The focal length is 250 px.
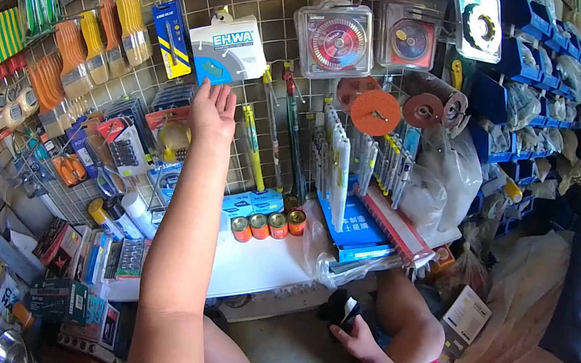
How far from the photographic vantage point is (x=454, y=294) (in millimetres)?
612

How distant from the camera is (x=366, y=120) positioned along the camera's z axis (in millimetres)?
513

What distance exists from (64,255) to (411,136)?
1.137 m

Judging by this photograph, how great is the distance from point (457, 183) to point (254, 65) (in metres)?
0.610

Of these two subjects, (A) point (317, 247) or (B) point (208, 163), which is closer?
(B) point (208, 163)

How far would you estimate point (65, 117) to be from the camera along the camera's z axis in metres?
0.394

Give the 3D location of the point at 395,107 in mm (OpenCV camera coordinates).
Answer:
(216, -154, 476)

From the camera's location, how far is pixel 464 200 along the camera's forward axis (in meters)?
0.630

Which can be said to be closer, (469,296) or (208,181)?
(208,181)

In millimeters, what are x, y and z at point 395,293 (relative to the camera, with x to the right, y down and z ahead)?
(315, 329, 654)

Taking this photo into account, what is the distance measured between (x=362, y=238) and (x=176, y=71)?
63.4cm

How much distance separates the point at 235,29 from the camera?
426 millimetres

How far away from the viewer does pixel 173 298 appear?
26.1cm

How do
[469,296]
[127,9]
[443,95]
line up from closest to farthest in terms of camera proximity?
1. [127,9]
2. [443,95]
3. [469,296]

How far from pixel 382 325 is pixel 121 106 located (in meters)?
0.923

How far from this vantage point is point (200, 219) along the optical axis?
1.015ft

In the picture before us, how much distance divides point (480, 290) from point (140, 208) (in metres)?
1.150

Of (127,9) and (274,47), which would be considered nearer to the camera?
(127,9)

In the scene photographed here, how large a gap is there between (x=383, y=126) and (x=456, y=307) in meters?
0.576

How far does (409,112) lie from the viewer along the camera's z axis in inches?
20.31

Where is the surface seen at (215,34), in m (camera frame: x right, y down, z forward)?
(-0.143, -0.292, 0.424)

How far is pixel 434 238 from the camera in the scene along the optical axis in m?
0.734

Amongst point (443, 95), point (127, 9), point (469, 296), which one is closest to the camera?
point (127, 9)
